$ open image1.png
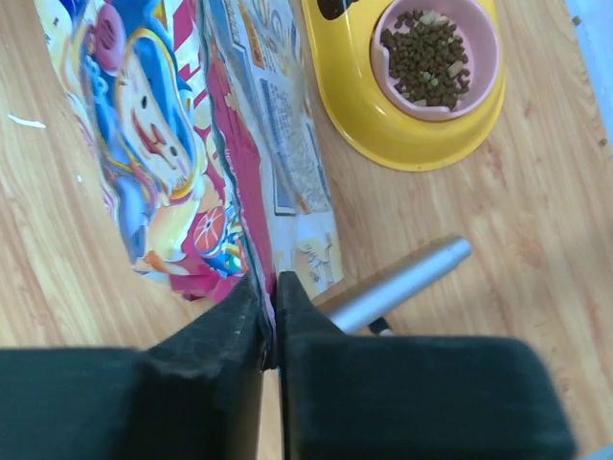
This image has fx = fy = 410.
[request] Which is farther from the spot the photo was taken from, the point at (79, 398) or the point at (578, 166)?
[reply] The farther one is the point at (578, 166).
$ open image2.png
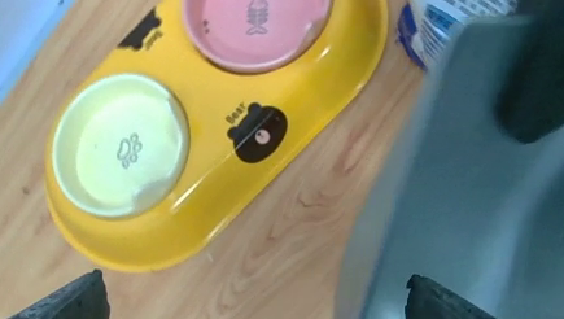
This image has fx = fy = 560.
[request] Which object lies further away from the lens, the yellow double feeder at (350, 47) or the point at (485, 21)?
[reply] Looks like the yellow double feeder at (350, 47).
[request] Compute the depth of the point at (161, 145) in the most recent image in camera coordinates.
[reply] I'd estimate 49.6 cm.
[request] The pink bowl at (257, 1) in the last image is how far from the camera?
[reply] That's 51.8 cm.
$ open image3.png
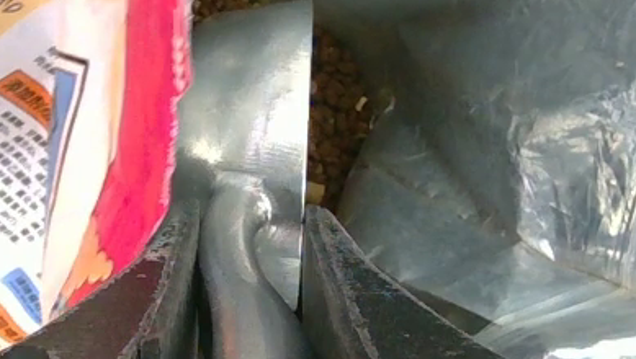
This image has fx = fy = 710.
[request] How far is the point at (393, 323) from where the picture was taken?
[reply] It's about 8.8 cm away.
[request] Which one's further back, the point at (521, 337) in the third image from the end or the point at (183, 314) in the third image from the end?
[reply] The more distant is the point at (521, 337) in the third image from the end.
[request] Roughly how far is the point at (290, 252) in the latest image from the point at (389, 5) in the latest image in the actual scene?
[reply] I get 19.2 cm.
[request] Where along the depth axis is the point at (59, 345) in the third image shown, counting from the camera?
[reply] Looks like 7.5 cm.
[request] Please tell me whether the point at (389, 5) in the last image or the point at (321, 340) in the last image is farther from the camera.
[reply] The point at (389, 5) in the last image lies farther out.
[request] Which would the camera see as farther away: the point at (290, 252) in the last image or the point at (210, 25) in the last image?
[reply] I think the point at (210, 25) in the last image.
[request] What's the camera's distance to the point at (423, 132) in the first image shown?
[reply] The point at (423, 132) in the first image shown sits about 40.4 cm away.
